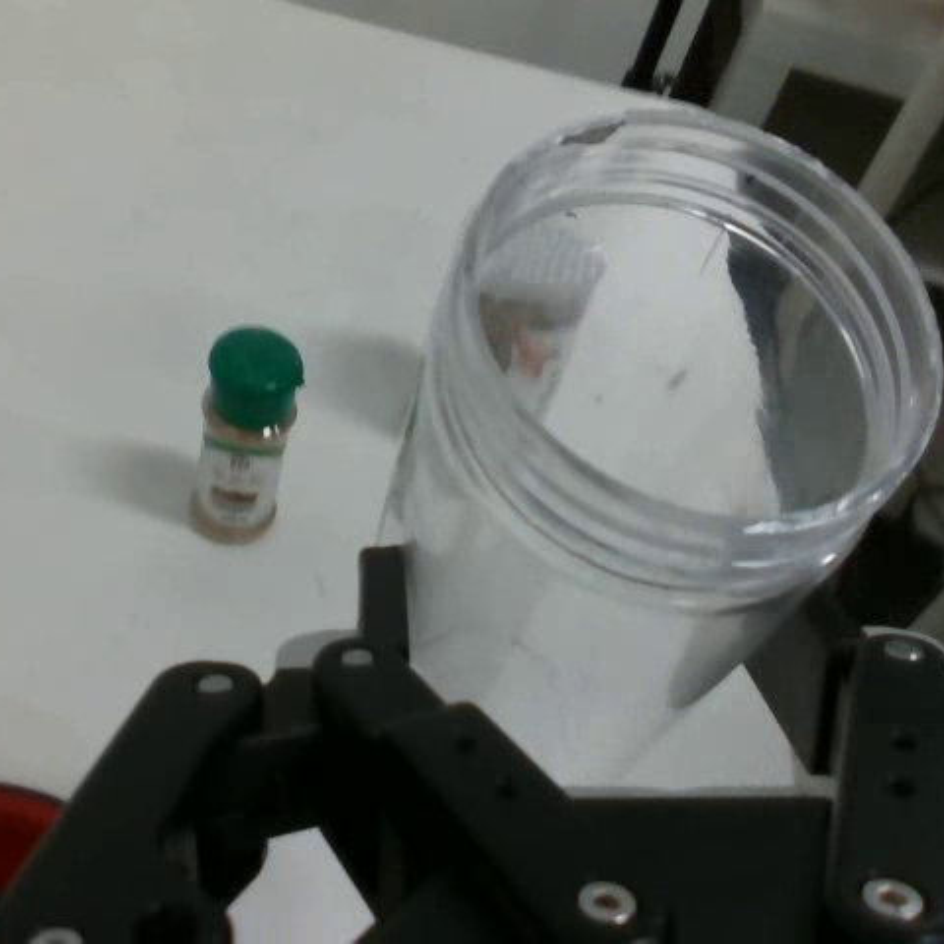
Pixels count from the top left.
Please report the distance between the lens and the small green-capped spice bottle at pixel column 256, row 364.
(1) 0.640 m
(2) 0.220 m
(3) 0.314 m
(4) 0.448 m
4
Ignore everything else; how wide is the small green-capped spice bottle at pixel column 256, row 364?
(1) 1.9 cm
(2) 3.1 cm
2
